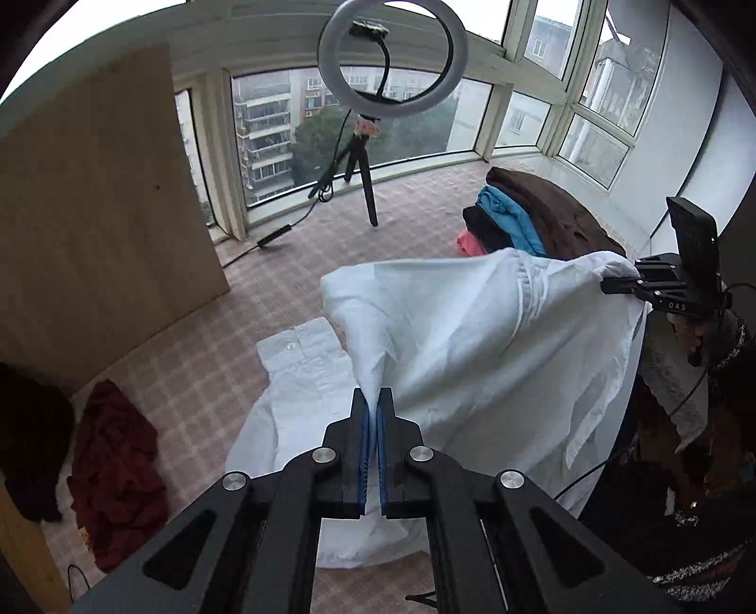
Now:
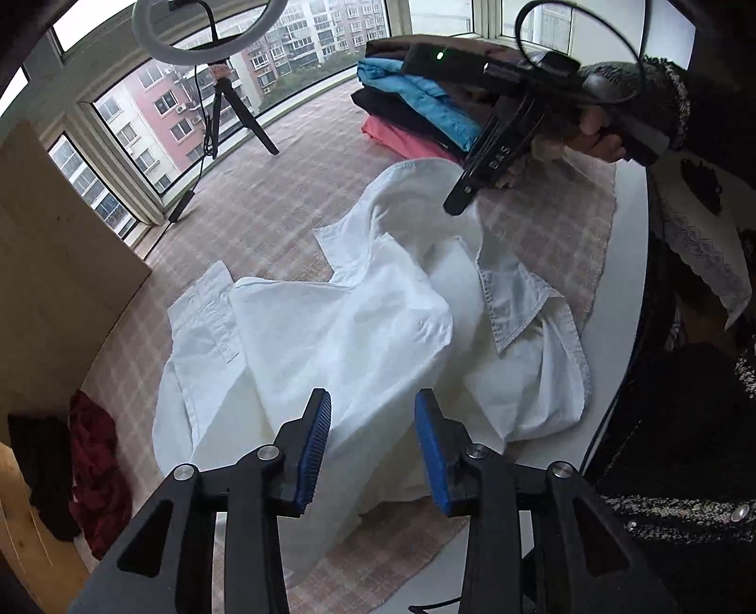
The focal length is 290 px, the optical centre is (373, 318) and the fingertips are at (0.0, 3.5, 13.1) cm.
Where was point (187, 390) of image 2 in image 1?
[284, 434]
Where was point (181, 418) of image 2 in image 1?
[269, 461]
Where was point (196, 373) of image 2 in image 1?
[297, 420]
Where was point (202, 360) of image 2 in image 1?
[305, 410]
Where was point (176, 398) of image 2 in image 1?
[270, 440]
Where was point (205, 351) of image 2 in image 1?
[309, 402]
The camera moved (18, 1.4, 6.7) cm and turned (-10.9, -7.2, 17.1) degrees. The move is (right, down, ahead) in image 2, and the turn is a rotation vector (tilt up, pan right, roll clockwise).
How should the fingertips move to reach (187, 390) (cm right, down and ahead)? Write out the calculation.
Match in image 1: (284, 434)
Lens distortion: too large to triangulate
Depth by eye ≈ 25.4 cm
Right of the camera ≈ -19.7 cm
Down from the camera ≈ 7.6 cm
Offset = (right, down, depth) − fingertips = (-19.7, 7.6, 25.4) − (0.0, 3.5, 13.1) = (-19.7, 4.1, 12.3) cm
Between the fingers? no
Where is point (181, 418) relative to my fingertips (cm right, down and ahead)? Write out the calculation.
Match in image 1: (269, 461)
Lens distortion: too large to triangulate
Depth by eye ≈ 24.8 cm
Right of the camera ≈ -20.8 cm
Down from the camera ≈ 10.8 cm
Offset = (right, down, depth) − fingertips = (-20.8, 10.8, 24.8) − (0.0, 3.5, 13.1) = (-20.8, 7.3, 11.7) cm
Between the fingers? no
